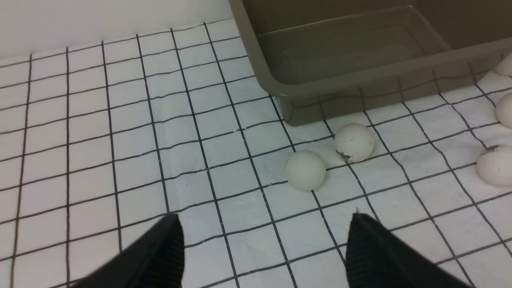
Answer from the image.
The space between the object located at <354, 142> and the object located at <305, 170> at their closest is 2.4 cm.
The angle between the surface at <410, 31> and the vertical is 87 degrees.
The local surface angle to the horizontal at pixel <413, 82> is 77 degrees.
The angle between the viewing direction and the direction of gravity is 36 degrees.
